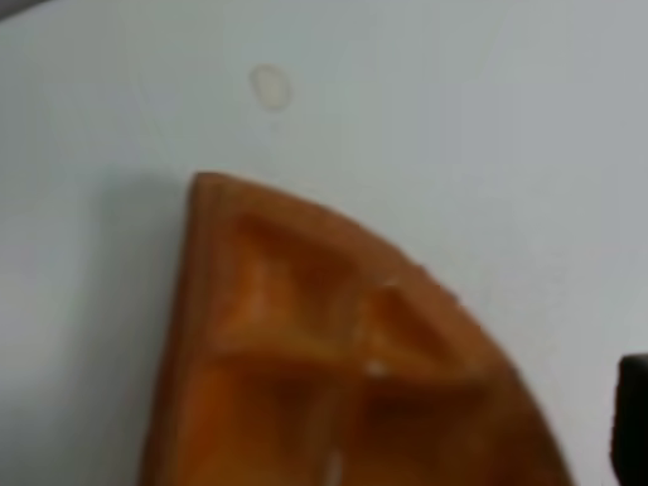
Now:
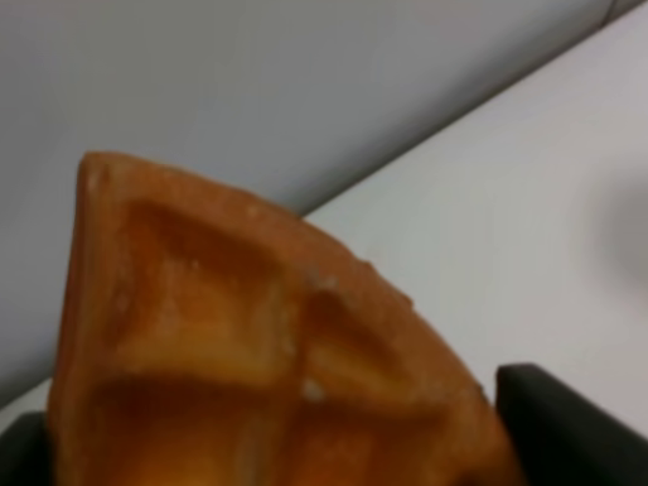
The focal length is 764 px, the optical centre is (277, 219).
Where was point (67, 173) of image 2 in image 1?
out of view
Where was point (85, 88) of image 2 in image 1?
out of view
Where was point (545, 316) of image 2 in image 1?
out of view
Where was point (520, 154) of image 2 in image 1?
out of view
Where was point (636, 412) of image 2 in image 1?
out of view
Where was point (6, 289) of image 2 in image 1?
out of view
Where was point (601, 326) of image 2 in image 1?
out of view
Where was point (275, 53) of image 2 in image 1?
out of view
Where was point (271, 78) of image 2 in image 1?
out of view
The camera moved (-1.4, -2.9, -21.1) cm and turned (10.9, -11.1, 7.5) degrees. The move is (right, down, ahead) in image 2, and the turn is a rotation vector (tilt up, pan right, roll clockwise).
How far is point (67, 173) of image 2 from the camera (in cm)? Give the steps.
In image 1: out of view, so can't triangulate
Depth ~ 28.2 cm
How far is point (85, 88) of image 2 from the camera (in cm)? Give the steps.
In image 1: out of view, so can't triangulate
Depth ~ 25.0 cm
